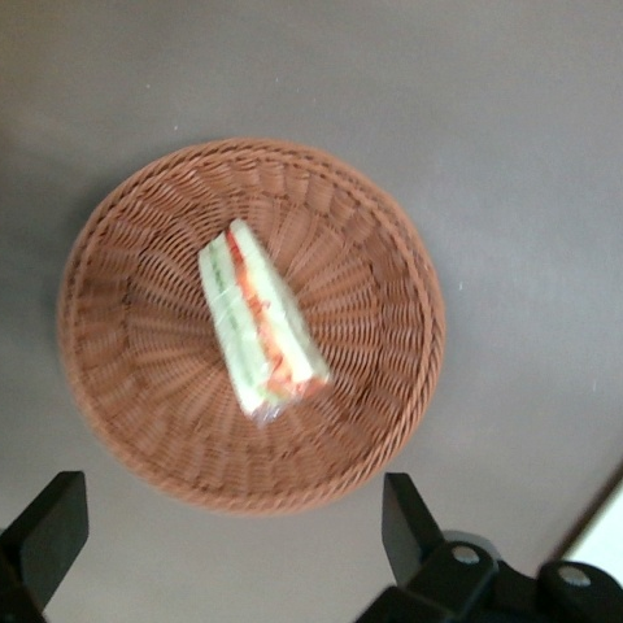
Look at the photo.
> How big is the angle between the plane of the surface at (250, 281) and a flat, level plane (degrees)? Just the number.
44
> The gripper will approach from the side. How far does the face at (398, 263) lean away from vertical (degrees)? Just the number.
24
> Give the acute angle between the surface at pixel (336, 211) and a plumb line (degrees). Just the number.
30
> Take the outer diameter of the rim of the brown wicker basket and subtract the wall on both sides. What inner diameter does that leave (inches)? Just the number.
11
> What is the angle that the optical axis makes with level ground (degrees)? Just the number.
79
